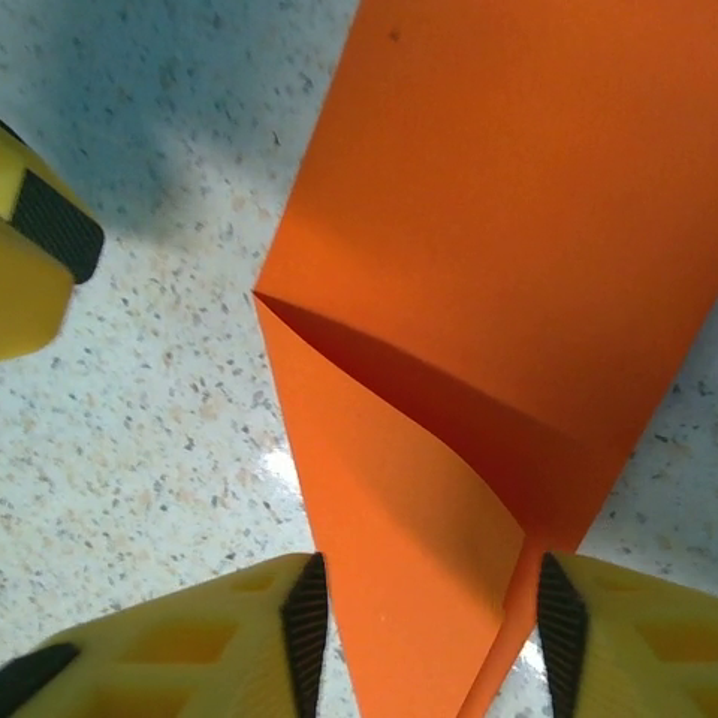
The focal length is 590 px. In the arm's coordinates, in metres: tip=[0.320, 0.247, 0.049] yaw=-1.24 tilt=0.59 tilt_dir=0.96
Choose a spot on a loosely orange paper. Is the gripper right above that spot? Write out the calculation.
Loosely orange paper: at (536, 180)
Where the gripper would land: (491, 528)
Offset right in the picture: about 0.010 m
Offset up in the picture: about 0.073 m
Picture right, in the arm's axes = (cos(yaw), sin(yaw)) = (cos(-1.24), sin(-1.24)) = (0.325, -0.946)
Picture up, in the arm's axes = (-sin(yaw), cos(yaw)) = (0.946, 0.325)
Move = offset right * picture right + offset up * picture up = 0.010 * (0.325, -0.946) + 0.073 * (0.946, 0.325) = (0.072, 0.014) m
Target = tip + move = (0.320, 0.247) + (0.072, 0.014) = (0.392, 0.261) m
Distance to move = sqrt(0.072^2 + 0.014^2) = 0.073 m
Lined up (within 0.02 m)? 0.073 >= 0.02, so no
